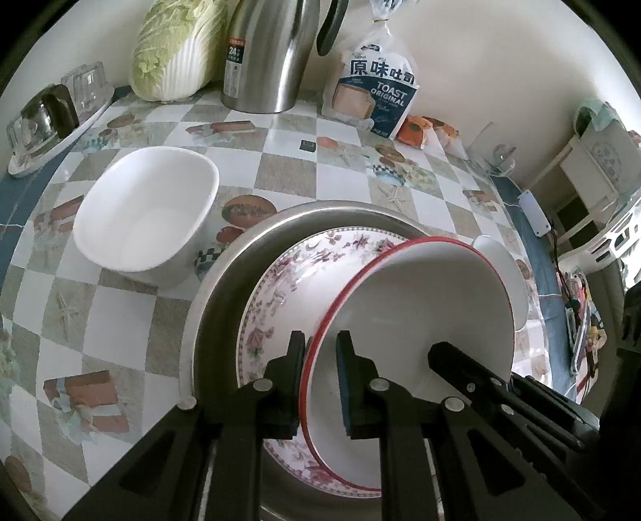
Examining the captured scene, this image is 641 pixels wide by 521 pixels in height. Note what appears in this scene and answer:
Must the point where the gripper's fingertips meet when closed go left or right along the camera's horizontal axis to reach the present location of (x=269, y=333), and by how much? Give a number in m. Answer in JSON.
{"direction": "left", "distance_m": 0.029}

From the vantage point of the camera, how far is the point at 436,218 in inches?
11.82

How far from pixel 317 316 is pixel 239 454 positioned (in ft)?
0.402

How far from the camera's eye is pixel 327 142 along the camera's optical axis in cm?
30.3

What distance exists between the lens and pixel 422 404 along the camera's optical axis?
0.070m

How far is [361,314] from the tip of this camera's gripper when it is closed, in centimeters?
2.7

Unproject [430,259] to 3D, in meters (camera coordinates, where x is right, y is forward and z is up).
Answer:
(0.053, 0.108, 0.008)

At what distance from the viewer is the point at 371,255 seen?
185 millimetres

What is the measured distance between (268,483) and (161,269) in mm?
135

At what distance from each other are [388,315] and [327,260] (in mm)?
60

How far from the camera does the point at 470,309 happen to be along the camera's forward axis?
0.388 feet

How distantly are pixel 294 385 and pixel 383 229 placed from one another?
14.1 centimetres

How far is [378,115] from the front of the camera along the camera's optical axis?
32.0cm

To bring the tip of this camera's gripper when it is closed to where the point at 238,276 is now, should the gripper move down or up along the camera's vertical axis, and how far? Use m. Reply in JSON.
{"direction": "up", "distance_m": 0.034}

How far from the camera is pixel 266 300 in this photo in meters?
0.139

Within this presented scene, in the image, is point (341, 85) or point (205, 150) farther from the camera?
point (341, 85)

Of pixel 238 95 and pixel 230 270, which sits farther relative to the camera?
pixel 238 95

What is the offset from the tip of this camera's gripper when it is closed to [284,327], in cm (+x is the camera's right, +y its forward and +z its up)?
(-2.2, 1.9, 0.3)

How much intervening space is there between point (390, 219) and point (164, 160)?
0.631 feet

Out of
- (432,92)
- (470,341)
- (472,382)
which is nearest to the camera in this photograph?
(472,382)

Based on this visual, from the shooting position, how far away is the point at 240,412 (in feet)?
0.207

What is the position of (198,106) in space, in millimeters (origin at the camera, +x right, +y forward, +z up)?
(-188, 280, 261)

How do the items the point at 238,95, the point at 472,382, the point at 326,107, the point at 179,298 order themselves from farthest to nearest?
1. the point at 326,107
2. the point at 238,95
3. the point at 179,298
4. the point at 472,382

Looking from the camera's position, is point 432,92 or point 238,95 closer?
point 238,95

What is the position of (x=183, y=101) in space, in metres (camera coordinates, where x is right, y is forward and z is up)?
(-0.221, 0.278, 0.282)

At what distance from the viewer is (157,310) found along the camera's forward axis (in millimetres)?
162

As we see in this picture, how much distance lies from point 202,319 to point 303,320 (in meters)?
0.069
